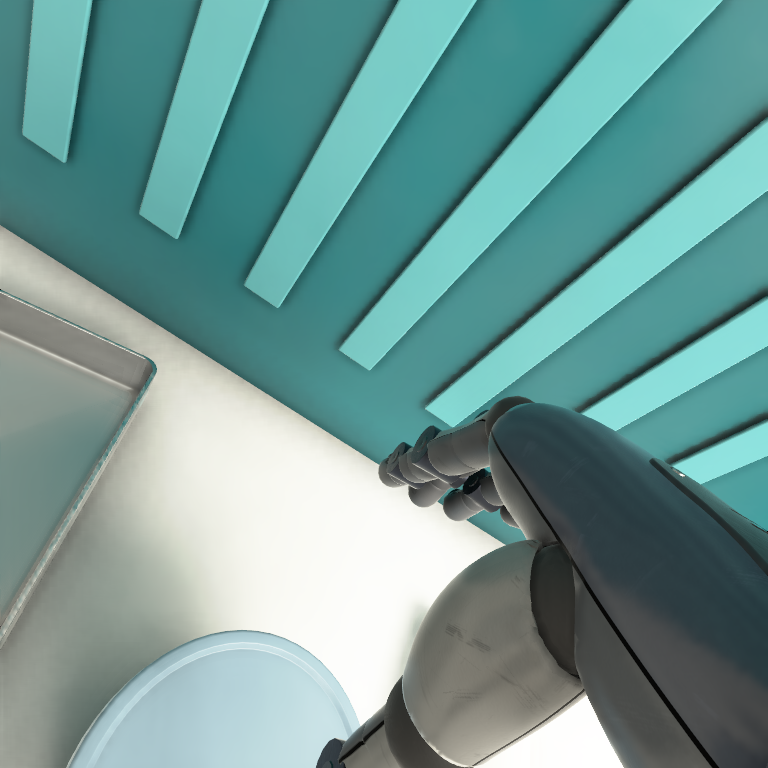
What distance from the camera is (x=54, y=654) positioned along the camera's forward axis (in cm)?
26.0

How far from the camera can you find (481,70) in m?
0.24

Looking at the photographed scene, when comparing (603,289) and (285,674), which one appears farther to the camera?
(603,289)

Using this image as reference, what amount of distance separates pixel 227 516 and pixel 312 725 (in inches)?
6.60

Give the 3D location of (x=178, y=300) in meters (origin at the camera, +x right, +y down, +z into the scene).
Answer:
(-0.152, -0.062, 0.378)

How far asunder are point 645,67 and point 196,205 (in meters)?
0.25

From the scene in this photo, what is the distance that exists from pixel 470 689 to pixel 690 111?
254 mm

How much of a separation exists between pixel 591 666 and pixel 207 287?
34.5cm

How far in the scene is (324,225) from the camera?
0.30 meters

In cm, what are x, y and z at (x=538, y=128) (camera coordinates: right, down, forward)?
(7.3, -12.1, 24.1)

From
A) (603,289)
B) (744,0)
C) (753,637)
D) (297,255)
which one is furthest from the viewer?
(297,255)

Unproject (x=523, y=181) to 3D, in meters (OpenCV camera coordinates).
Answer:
(0.071, -0.103, 0.258)

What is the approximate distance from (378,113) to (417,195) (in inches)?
1.84

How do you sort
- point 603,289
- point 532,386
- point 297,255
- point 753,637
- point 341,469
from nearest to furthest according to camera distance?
point 753,637, point 603,289, point 297,255, point 532,386, point 341,469

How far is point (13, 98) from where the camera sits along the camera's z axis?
0.30 m

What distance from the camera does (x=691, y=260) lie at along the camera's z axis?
0.884 feet

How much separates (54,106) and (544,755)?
0.55 metres

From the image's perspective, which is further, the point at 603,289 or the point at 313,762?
the point at 603,289

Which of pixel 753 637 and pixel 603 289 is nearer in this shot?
pixel 753 637

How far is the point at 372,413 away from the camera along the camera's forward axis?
407 mm

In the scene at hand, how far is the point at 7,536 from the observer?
273mm

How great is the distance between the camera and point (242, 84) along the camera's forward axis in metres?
0.27

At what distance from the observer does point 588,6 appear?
0.697 ft
